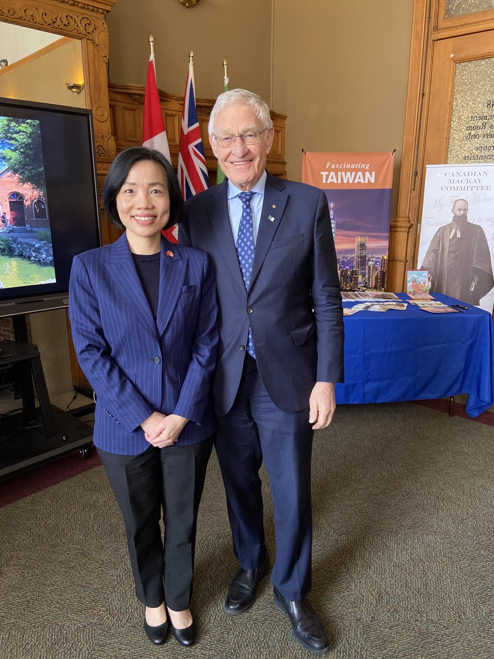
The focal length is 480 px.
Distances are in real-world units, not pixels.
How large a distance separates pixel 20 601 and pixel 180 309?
4.18 feet

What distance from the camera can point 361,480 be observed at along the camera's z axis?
99.0 inches

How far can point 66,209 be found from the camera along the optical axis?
8.46ft

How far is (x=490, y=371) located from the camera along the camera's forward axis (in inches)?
116

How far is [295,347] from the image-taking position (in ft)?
4.72

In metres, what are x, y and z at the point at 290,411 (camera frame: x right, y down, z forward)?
(0.13, 0.24, 1.44)

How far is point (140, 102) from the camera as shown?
349cm

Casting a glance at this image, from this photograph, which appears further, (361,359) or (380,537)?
(361,359)

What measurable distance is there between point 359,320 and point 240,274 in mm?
1638

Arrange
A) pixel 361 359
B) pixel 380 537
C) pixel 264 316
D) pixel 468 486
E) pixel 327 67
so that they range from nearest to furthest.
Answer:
pixel 264 316
pixel 380 537
pixel 468 486
pixel 361 359
pixel 327 67

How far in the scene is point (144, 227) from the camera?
1.31 metres

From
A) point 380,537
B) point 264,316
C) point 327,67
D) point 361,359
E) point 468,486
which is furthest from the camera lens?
point 327,67

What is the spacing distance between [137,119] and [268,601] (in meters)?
3.20

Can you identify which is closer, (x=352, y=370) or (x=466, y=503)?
(x=466, y=503)

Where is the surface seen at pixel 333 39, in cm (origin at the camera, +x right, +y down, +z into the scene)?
(77, -260, 432)

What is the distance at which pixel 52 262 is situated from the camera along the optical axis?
260 centimetres

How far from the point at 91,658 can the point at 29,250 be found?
1.85 metres

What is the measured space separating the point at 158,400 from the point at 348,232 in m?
2.92

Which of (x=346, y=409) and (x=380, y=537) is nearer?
(x=380, y=537)

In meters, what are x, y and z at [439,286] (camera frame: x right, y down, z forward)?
(1.53, -0.34, 3.81)

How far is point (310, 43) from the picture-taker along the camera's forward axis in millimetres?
4469

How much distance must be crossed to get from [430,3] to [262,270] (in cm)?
359

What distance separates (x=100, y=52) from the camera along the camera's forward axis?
297 centimetres
